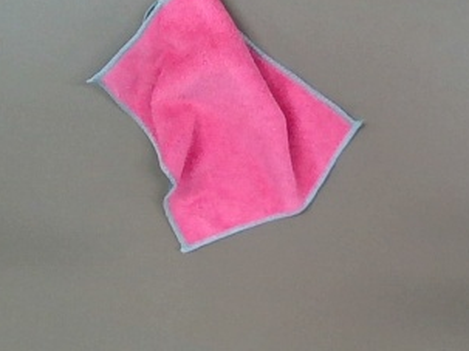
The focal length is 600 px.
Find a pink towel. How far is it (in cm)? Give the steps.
Pixel: (246, 138)
Opposite edges: (123, 48), (300, 212)
Size in the image = sqrt((300 - 123)^2 + (212 - 48)^2) = 241 px
Physical size ≈ 22.5 cm
Depth = focal length * physical size / size in the image = 600 * 22.5 / 241 = 56.0 cm
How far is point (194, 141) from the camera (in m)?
0.573
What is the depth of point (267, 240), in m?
0.602
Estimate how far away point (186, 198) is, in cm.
58.7
